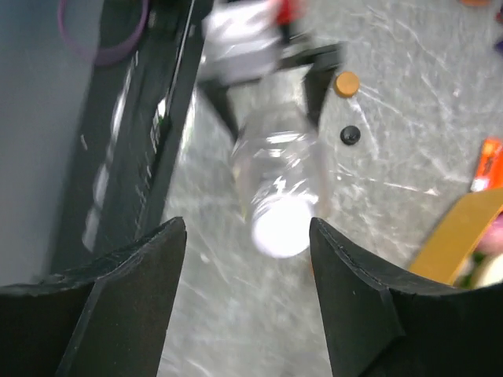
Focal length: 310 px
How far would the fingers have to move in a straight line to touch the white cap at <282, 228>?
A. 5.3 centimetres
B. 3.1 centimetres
A.
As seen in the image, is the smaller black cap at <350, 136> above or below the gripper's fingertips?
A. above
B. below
A.
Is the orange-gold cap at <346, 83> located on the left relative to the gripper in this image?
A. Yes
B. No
B.
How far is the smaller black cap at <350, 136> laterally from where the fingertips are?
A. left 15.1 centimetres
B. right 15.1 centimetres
B.
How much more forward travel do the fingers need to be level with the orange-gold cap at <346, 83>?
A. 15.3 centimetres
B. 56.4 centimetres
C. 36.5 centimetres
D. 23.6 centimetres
C.
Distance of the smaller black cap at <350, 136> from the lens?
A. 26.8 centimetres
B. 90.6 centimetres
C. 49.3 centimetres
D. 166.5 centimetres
C.
